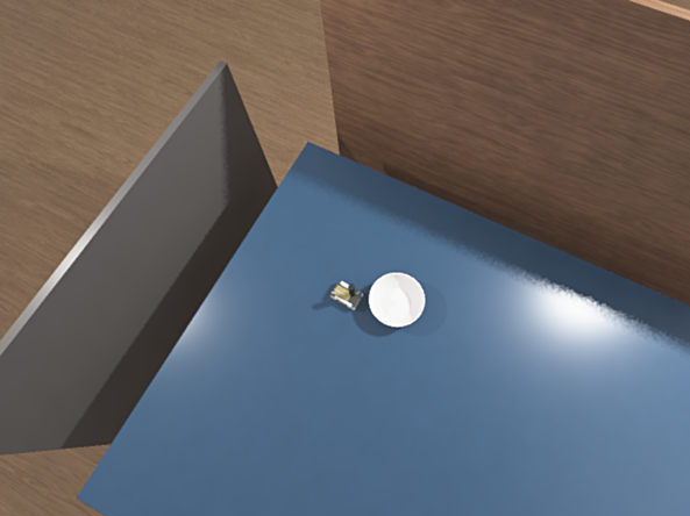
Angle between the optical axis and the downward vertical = 22°
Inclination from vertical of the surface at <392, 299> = 90°
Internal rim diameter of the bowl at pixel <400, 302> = 5 inches
